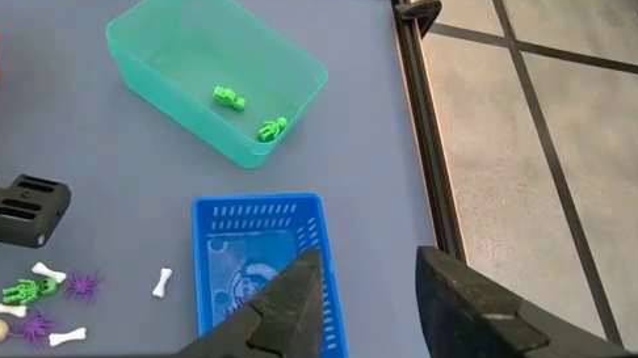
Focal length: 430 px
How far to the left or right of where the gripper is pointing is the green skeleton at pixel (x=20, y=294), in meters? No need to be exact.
left by 0.25 m

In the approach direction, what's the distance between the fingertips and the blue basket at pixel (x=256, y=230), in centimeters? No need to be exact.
28 cm

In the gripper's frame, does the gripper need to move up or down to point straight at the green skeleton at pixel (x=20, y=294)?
down

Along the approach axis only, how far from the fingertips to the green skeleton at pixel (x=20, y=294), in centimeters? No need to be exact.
18 cm

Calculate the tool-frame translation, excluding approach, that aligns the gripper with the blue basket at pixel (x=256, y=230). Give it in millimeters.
left by 78 mm, down by 116 mm

